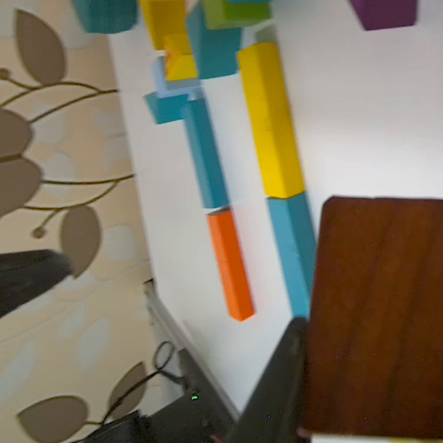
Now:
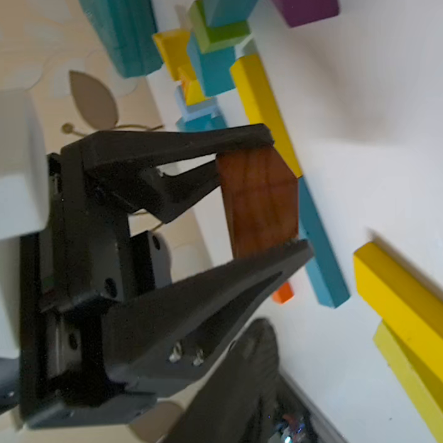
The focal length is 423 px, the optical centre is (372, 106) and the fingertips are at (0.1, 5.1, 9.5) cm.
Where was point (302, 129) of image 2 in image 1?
[314, 137]
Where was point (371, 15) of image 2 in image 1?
out of view
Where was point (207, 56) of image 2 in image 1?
[213, 33]
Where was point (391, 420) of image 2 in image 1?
out of view
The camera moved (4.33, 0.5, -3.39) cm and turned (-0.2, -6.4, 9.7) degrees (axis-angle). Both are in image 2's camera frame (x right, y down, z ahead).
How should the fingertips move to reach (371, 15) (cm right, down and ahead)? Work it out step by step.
In image 1: out of view, so can't triangulate
Depth ≈ 17.5 cm
Right of the camera ≈ -0.1 cm
Down from the camera ≈ -3.5 cm
Offset = (right, down, depth) − fingertips = (-0.1, -3.5, 17.5) − (0.1, 5.1, 9.5) = (-0.2, -8.6, 8.0) cm
Between the fingers? no
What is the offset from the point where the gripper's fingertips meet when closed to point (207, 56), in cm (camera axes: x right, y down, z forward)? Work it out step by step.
In image 1: (213, 33)
Lens distortion: small
Without the rotation = (213, 33) rotated by (0.2, 6.4, -9.7) degrees = (255, 57)
Parallax in x = 255 − 207 = 48 px
Pixels from centre = 255 − 372 = -117 px
Depth = (focal length × move right − pixels from centre × move ahead) / parallax = (423 × 4.33 − (-117) × (-3.39)) / 48 = (1831.59 − 396.63) / 48 = 1434.96 / 48 = 29.9 cm
Right of the camera ≈ -11.7 cm
Down from the camera ≈ -3.3 cm
Offset = (right, down, depth) − fingertips = (-11.7, -3.3, 29.9) − (0.1, 5.1, 9.5) = (-11.8, -8.4, 20.4) cm
Between the fingers? no
